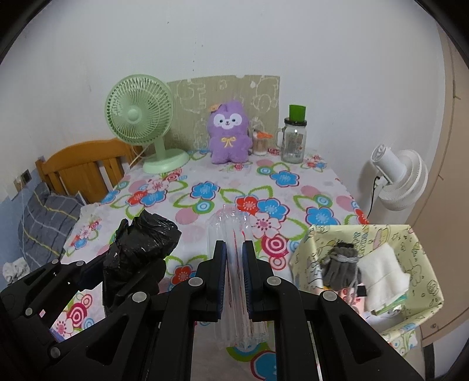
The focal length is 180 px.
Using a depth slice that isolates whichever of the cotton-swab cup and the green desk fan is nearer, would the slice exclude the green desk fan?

No

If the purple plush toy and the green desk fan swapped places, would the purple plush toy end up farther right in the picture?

No

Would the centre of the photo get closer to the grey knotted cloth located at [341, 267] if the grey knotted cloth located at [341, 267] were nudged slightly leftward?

Yes

